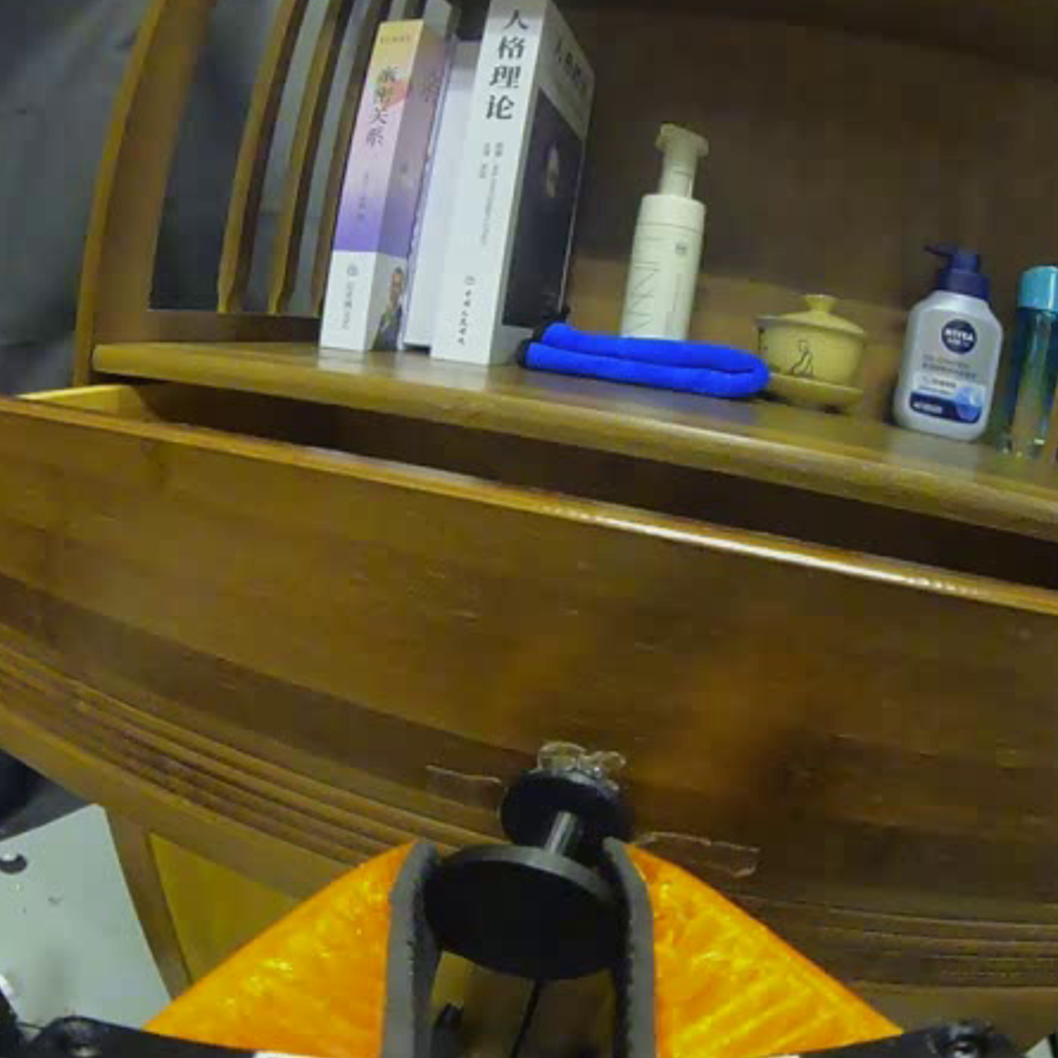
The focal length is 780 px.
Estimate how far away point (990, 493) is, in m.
0.211
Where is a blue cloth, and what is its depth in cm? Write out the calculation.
Pixel: (704, 369)
Edge pixels: (527, 343), (767, 378)
Span in pixels = √((767 − 527)² + (378 − 343)²) = 243 px
Physical span ≈ 13.3 cm
Distance from the camera = focal length × physical span / span in pixels = 780 × 13.3 / 243 = 42.7 cm
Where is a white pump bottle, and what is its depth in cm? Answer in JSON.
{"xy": [664, 267], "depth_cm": 44.3}
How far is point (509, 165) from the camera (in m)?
0.365
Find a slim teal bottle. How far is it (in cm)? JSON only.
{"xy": [1044, 291], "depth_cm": 39.0}
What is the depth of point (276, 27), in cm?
32.5
